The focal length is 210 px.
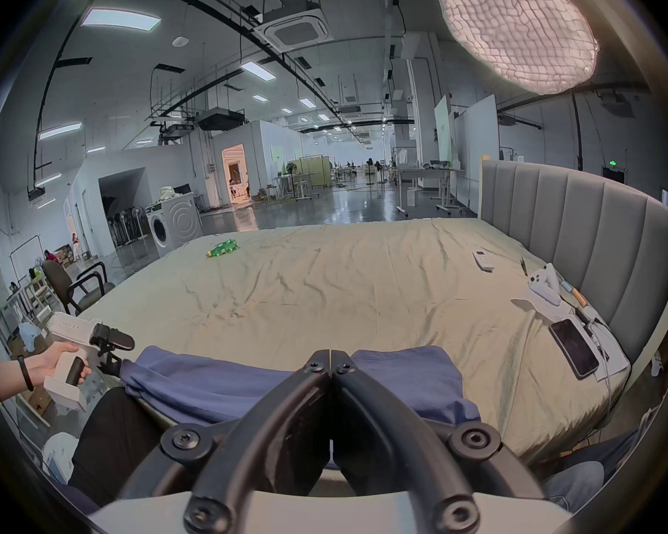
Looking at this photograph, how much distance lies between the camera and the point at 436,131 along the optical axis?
4.517 meters

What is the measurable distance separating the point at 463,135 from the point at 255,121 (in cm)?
627.5

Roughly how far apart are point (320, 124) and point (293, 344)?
7.918 m

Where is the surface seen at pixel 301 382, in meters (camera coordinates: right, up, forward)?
(-0.013, -0.048, 0.078)

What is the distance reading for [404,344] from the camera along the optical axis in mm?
373

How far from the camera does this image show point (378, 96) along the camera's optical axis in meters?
5.620

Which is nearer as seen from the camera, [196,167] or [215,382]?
[215,382]

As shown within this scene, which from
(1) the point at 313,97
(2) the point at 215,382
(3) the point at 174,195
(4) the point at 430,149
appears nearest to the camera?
(2) the point at 215,382

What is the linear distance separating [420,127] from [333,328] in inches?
243.78

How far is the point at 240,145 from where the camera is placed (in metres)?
6.183

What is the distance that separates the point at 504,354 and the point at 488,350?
0.036 m

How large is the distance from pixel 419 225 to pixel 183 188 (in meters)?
8.093

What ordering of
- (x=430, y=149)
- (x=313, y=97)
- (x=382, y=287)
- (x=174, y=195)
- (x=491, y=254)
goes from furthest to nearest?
(x=313, y=97) → (x=430, y=149) → (x=174, y=195) → (x=491, y=254) → (x=382, y=287)

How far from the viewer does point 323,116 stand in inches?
243.34

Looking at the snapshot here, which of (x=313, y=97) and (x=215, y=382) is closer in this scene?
(x=215, y=382)

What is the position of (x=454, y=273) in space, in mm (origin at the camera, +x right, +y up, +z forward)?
(367, -20, 574)

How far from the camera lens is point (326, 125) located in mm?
6205

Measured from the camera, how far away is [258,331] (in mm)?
443

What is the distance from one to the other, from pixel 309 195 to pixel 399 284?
5.862 meters

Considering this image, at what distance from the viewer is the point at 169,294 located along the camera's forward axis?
62.1 cm

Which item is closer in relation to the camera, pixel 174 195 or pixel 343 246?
pixel 343 246

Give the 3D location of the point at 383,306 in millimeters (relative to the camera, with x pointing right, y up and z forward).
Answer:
(119, -93, 488)

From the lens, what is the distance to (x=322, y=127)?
6.253 meters
